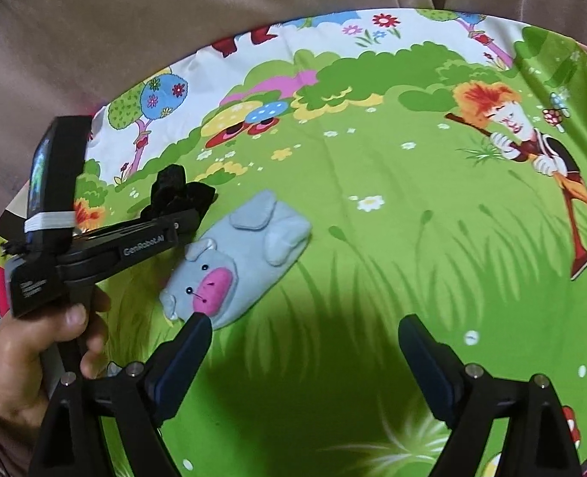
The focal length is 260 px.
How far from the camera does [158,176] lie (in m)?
0.214

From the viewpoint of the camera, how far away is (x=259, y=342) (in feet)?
0.572

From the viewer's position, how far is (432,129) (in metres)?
0.220

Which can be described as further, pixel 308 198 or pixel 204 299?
pixel 308 198

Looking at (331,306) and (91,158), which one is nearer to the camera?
(331,306)

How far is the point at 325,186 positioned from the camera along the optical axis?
0.722 feet

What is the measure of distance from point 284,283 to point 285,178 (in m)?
0.100

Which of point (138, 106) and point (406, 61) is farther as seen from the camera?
point (138, 106)

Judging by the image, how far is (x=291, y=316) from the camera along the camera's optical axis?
177 mm

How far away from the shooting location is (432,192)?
0.189 meters

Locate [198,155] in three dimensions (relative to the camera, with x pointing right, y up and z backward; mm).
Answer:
(-118, 102, -299)

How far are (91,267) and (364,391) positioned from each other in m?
0.175

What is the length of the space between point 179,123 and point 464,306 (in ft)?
1.394

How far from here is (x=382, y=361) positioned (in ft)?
0.481

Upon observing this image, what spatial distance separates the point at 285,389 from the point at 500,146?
0.935 feet

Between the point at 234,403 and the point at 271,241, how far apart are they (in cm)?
12.1

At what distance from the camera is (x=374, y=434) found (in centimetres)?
12.5

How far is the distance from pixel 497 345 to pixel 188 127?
43.4cm

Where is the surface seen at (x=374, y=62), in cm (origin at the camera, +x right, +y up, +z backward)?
(10.9, 24.4, -29.4)

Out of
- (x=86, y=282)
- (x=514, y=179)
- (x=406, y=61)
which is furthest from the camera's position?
(x=406, y=61)

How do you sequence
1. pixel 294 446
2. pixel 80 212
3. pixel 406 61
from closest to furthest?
pixel 294 446 < pixel 406 61 < pixel 80 212

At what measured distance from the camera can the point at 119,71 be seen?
0.316 meters

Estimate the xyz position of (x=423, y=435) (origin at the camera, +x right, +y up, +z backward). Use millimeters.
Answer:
(79, -123, -115)
